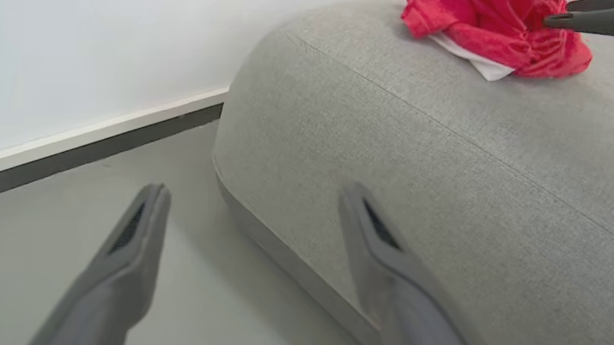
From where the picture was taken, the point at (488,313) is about 38.6 centimeters away.
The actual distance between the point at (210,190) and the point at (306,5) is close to 43.6 centimeters.
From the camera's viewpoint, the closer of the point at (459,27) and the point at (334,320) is the point at (459,27).
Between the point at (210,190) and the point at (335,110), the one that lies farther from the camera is the point at (210,190).
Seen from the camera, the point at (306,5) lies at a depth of 85.7 centimeters.
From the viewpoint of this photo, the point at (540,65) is 42.8 centimeters away.
